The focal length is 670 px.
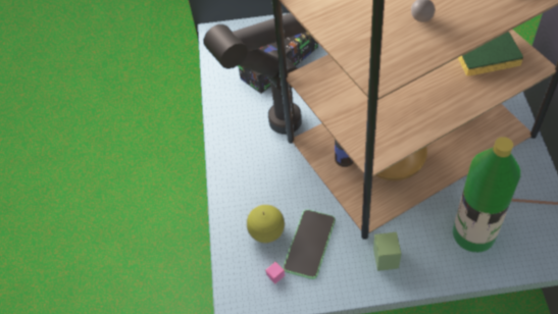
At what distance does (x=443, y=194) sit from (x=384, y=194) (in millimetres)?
126

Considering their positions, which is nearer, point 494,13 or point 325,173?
point 494,13

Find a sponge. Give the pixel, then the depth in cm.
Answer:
(493, 56), 130.2 cm

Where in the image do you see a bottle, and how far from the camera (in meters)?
(487, 197), 1.167 meters

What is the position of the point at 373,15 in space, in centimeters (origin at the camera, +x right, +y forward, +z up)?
(12.3, 86.9, 18.4)

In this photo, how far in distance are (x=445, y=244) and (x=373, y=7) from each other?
652 millimetres

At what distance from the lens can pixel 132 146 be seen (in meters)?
2.66

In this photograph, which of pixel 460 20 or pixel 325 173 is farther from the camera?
pixel 325 173

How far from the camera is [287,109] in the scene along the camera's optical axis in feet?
4.67

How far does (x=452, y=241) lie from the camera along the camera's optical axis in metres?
1.35

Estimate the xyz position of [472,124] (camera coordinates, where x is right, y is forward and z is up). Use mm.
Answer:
(440, 1508, 73)

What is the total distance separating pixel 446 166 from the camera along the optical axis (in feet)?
4.76

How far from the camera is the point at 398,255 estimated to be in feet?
4.20

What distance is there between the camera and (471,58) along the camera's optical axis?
1303 mm

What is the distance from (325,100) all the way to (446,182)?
1.105ft

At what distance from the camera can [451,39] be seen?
1.08 meters

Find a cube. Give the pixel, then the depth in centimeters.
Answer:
(274, 272), 131.7 centimeters

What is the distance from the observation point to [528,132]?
148.5 cm

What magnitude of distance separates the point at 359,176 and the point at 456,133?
249 mm
